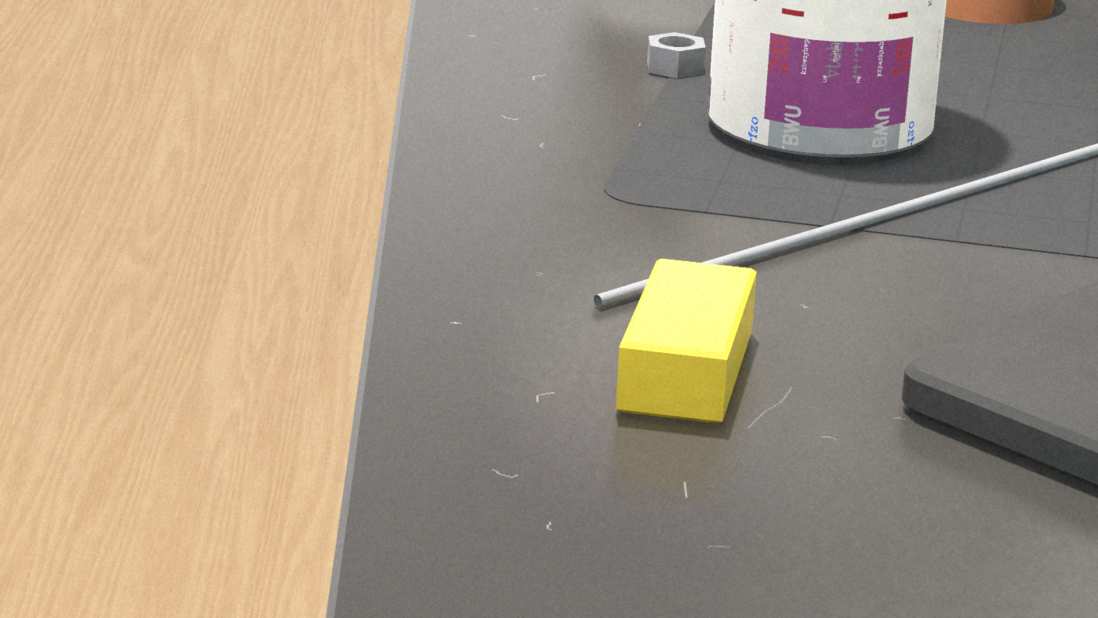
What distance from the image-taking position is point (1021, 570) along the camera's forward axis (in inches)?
23.52

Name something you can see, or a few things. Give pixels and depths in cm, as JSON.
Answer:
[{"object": "nut", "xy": [676, 55], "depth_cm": 91.5}]

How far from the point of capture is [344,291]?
2.90 metres

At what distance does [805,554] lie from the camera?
60.0cm

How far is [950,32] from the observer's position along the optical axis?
3.225 feet

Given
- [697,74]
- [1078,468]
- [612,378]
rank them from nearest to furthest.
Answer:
[1078,468], [612,378], [697,74]

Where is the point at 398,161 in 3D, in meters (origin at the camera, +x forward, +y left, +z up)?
(0.831, 0.047, 0.046)

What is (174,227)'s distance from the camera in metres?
3.05

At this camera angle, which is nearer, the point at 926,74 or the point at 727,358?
the point at 727,358

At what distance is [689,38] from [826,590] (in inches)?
14.87

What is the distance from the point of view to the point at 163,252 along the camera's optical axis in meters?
2.98

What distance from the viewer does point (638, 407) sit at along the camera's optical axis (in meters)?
0.66

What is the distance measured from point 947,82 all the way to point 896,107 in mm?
96

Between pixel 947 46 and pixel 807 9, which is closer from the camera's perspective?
pixel 807 9

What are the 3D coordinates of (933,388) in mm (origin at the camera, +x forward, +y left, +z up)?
(662, -96, -20)

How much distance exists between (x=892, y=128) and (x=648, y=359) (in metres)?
0.21

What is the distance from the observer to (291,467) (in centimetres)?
249.5
